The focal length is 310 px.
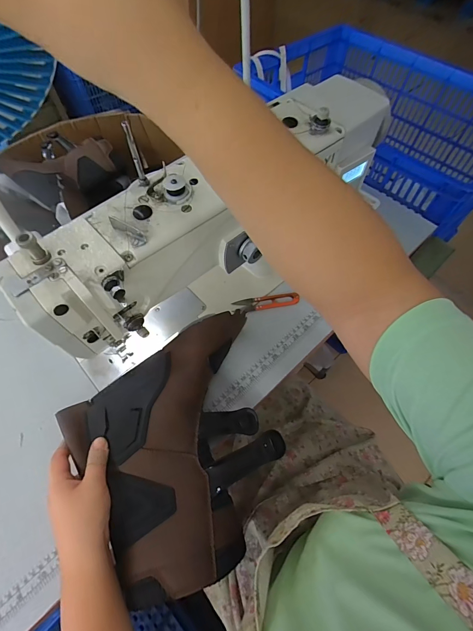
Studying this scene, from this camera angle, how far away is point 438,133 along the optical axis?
2.985 ft

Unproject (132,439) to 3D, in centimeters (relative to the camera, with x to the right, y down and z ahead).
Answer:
(-12.7, 15.2, 38.0)

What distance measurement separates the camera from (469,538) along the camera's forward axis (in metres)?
0.188

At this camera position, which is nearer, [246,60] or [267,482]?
[267,482]

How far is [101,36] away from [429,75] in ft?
3.494

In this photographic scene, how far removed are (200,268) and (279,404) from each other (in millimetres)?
379

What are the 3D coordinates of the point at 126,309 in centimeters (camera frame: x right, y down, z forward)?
(-13.5, -0.7, 38.0)

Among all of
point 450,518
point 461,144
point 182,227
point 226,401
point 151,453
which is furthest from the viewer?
point 461,144

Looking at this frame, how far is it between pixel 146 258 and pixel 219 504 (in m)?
0.300

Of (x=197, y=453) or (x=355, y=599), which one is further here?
(x=197, y=453)

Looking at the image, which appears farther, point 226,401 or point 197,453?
point 226,401

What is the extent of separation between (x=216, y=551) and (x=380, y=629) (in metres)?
0.195

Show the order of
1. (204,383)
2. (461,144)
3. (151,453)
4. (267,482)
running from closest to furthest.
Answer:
1. (151,453)
2. (204,383)
3. (267,482)
4. (461,144)

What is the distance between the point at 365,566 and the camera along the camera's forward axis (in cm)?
23.8

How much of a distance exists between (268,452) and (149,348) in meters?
0.251

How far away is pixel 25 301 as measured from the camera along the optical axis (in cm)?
29.2

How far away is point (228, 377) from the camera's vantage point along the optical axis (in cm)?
49.5

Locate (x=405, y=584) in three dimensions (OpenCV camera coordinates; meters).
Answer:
(0.112, 0.179, 0.206)

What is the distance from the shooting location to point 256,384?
0.487 metres

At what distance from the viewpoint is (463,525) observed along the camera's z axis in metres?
0.194

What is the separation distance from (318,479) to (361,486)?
0.220 feet

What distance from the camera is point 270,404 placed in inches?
26.38

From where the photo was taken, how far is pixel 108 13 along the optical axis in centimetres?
12.5
